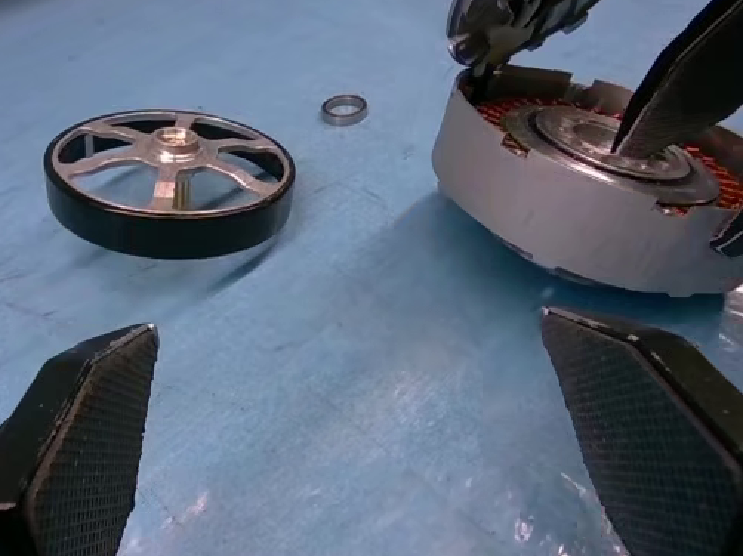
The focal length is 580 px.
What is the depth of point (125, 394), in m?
0.09
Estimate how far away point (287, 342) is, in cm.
16.6
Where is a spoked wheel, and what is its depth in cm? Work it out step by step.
Location: (169, 145)
Endpoints: (48, 184), (292, 184)
Size in pixels = 292 - 48 = 244 px
True size ~ 7.5 cm
Distance = focal length * true size / size in pixels = 580 * 7.5 / 244 = 17.8 cm
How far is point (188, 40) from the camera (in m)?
0.32
